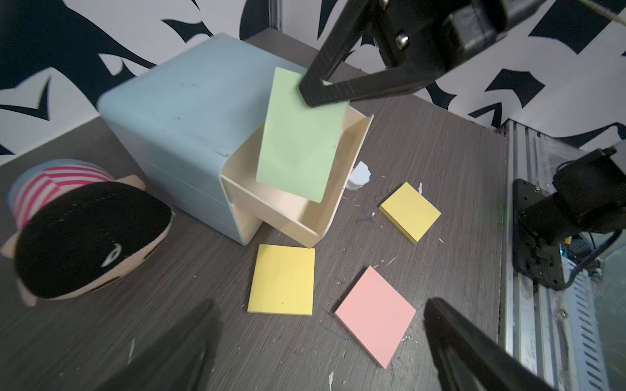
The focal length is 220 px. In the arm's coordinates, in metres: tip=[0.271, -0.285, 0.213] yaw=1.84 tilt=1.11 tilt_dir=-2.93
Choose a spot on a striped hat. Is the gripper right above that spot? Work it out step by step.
Striped hat: at (66, 174)
Spot straight below the gripper: (296, 344)
Error right in the picture ≈ -0.272 m
Error up in the picture ≈ 0.142 m
Picture right, in the arm's axes = (cos(yaw), sin(yaw)) = (cos(1.84), sin(1.84)) = (-0.266, 0.964)
Picture up, in the arm's axes = (-sin(yaw), cos(yaw)) = (-0.964, -0.266)
Move = error right × picture right + error up × picture up = -0.272 × (-0.266, 0.964) + 0.142 × (-0.964, -0.266) = (-0.065, -0.300) m
Target = tip + move = (0.271, -0.285) + (-0.065, -0.300) = (0.206, -0.585) m
Distance to move = √((-0.065)² + (-0.300)²) = 0.307 m
Lined up (within 0.02 m)? 0.307 ≥ 0.02, so no
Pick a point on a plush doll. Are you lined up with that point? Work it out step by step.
Plush doll: at (92, 224)
Spot straight below the gripper: (296, 344)
Error right in the picture ≈ -0.198 m
Error up in the picture ≈ 0.080 m
Picture right, in the arm's axes = (cos(yaw), sin(yaw)) = (cos(1.84), sin(1.84)) = (-0.266, 0.964)
Picture up, in the arm's axes = (-sin(yaw), cos(yaw)) = (-0.964, -0.266)
Move = error right × picture right + error up × picture up = -0.198 × (-0.266, 0.964) + 0.080 × (-0.964, -0.266) = (-0.024, -0.212) m
Target = tip + move = (0.271, -0.285) + (-0.024, -0.212) = (0.247, -0.497) m
Distance to move = √((-0.024)² + (-0.212)²) = 0.213 m
Lined up (within 0.02 m)? 0.213 ≥ 0.02, so no
